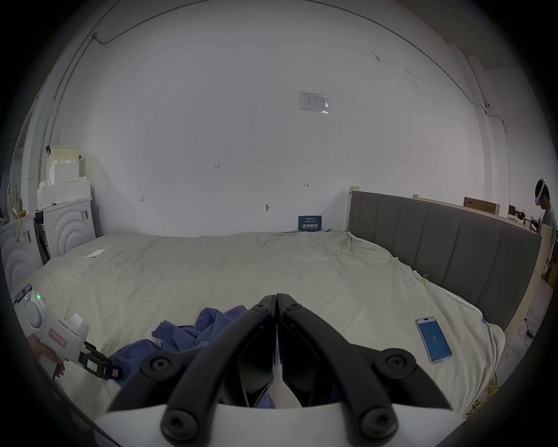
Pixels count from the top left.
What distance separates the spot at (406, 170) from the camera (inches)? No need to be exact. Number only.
47
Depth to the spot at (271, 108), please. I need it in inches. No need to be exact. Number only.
38
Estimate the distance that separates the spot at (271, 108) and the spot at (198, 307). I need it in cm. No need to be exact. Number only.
118
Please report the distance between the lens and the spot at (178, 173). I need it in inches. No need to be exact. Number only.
38
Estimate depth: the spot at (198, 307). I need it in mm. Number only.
394
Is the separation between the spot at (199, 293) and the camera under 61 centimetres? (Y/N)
Y
